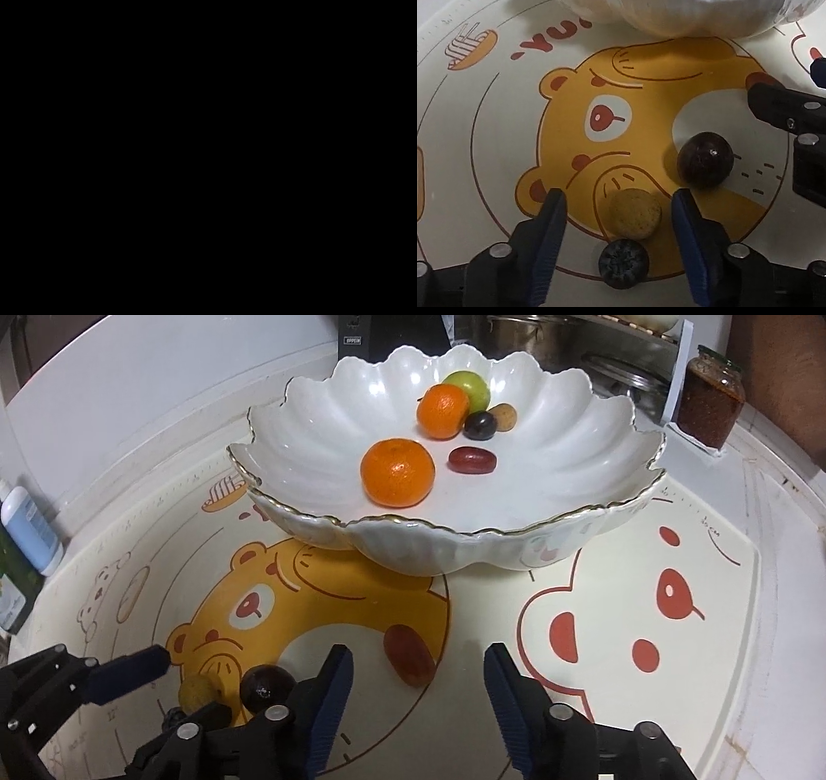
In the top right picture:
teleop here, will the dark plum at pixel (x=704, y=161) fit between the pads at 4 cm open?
Yes.
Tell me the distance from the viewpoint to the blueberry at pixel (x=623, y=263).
From the viewpoint of this photo, the blueberry at pixel (x=623, y=263) is 10.8 cm away.
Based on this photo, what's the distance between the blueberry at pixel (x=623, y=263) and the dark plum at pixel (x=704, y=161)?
The 3D distance between the blueberry at pixel (x=623, y=263) and the dark plum at pixel (x=704, y=161) comes to 5.6 cm.
